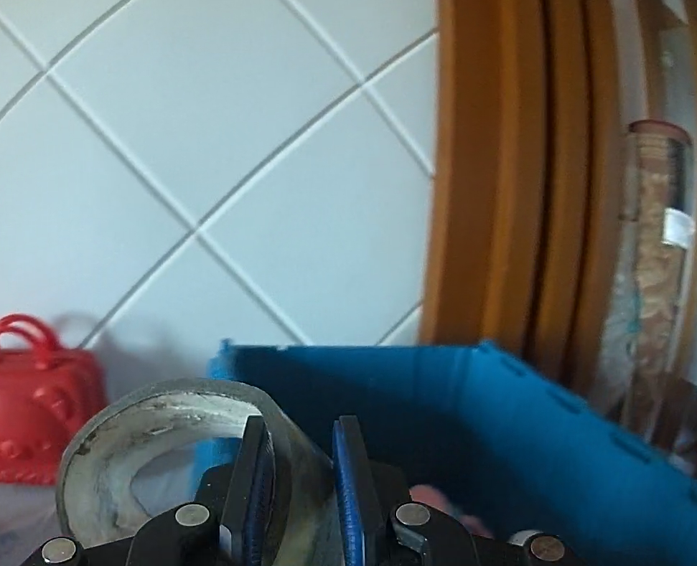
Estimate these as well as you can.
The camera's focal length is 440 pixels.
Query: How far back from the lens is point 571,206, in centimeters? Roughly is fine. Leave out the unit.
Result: 84
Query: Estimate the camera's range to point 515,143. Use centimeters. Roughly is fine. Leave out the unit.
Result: 77
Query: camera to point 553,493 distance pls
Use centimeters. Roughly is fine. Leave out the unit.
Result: 44
